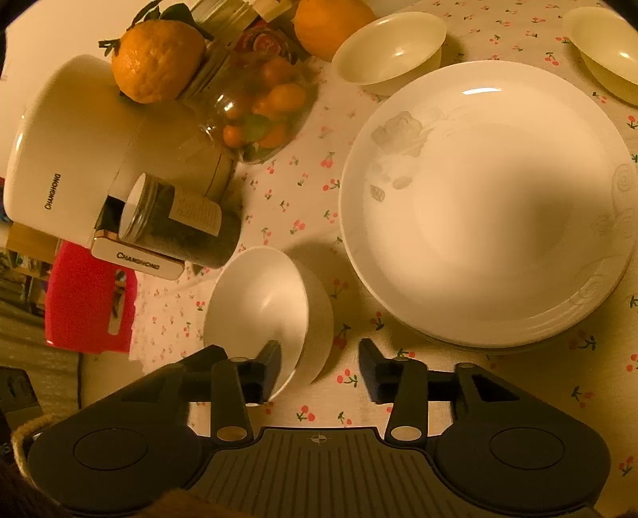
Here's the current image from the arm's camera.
**Question:** What's the distance between point column 272, row 149 and point column 116, row 236?
A. 28 centimeters
B. 19 centimeters
**Answer:** B

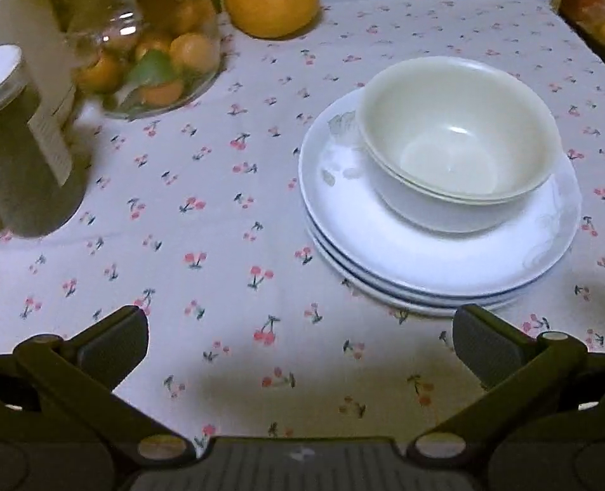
**Question:** What's the distance between point column 470, row 458 and point column 0, row 455?
A. 2 centimeters
B. 4 centimeters
C. 7 centimeters
D. 1 centimeter
**Answer:** C

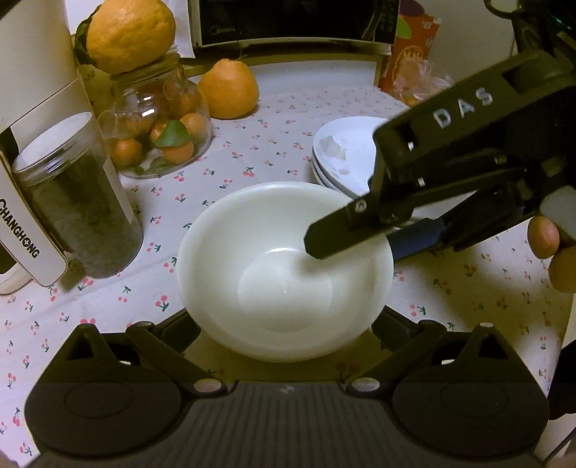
**Question:** What's the distance between point column 418, row 82 and point column 343, row 197?
A. 310 centimeters
B. 152 centimeters
C. 75 centimeters
**Answer:** C

